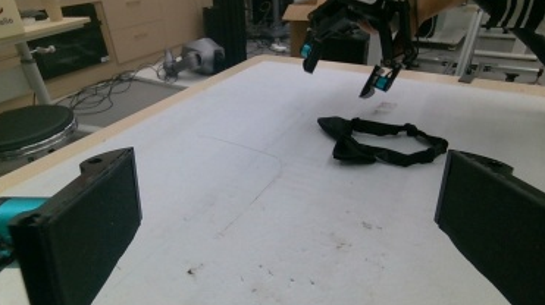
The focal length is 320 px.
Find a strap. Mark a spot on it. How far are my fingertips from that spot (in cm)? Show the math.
Where the fingertips would meet: pixel (285, 162), depth: about 11.2 cm
Strap: pixel (356, 153), depth: about 33.4 cm
Ahead = object depth - fingertip depth = 33.4 - 11.2 = 22.2 cm
Right of the fingertips: about 9.6 cm
Down from the fingertips: about 0.4 cm
Straight-line distance = sqrt(ahead^2 + right^2 + down^2) = sqrt(22.2^2 + 9.6^2 + 0.4^2) = 24.2 cm
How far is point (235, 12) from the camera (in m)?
1.44
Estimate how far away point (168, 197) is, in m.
0.31
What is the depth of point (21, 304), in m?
0.22
